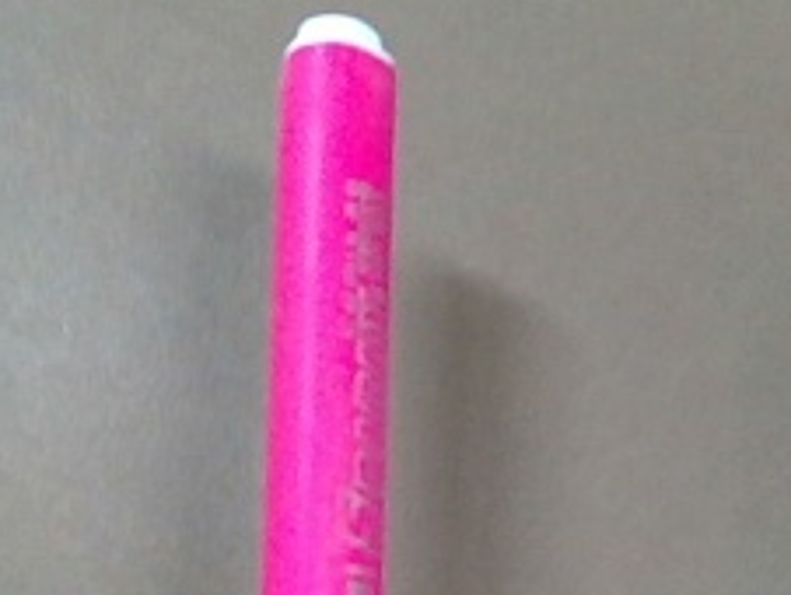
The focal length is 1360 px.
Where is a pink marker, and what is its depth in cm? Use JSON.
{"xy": [337, 75], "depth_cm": 16.8}
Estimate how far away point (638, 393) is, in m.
0.213
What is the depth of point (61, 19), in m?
0.241
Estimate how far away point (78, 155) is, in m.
0.233
